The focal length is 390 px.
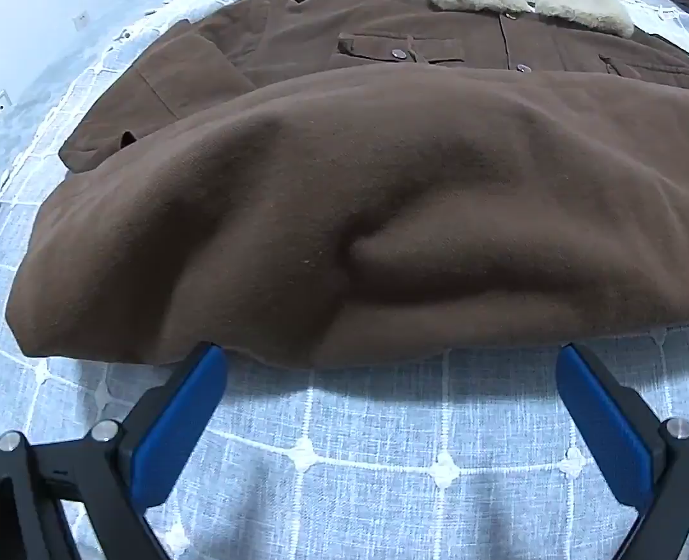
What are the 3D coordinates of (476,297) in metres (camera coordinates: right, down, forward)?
(0.053, 0.008, 0.155)

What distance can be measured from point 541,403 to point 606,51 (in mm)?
373

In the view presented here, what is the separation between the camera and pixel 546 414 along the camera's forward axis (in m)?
0.178

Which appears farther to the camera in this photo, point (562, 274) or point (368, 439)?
point (368, 439)

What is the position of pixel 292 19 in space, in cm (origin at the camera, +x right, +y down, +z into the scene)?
(-6.4, -27.4, 35.2)

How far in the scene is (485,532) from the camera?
0.155 metres

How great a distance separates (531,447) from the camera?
171 mm

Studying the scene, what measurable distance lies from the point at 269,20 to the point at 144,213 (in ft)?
1.070

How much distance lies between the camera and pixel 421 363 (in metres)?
0.200

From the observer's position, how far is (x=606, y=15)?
0.984 feet

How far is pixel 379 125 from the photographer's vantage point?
0.458 ft

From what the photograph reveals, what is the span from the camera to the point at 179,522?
17.1 centimetres

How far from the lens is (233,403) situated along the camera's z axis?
202mm

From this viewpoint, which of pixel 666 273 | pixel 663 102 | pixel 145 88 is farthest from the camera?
pixel 145 88

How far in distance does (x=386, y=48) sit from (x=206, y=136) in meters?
0.249

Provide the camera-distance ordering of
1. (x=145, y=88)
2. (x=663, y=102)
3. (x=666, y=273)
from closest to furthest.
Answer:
(x=666, y=273)
(x=663, y=102)
(x=145, y=88)

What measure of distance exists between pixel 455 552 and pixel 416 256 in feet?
0.473

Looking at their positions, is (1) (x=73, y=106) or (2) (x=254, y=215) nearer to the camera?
(2) (x=254, y=215)

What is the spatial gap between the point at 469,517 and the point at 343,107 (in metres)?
0.193

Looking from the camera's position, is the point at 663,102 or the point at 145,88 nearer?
the point at 663,102

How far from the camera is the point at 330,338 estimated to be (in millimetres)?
175

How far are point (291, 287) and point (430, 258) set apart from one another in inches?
2.17

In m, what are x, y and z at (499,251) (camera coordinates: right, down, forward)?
(0.060, -0.010, 0.144)
